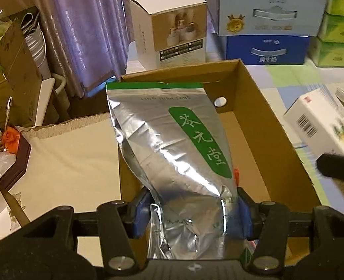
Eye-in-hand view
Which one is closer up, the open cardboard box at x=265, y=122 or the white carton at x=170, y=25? That's the open cardboard box.
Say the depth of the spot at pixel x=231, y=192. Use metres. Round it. Its depth is about 0.13m.
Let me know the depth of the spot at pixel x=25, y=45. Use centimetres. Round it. Approximately 105cm.
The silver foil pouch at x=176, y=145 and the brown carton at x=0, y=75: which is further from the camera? The brown carton, I'd say.
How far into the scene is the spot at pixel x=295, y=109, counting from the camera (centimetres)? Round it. Approximately 18cm.
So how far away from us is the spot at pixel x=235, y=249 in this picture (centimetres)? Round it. It's roughly 12cm from the lens.
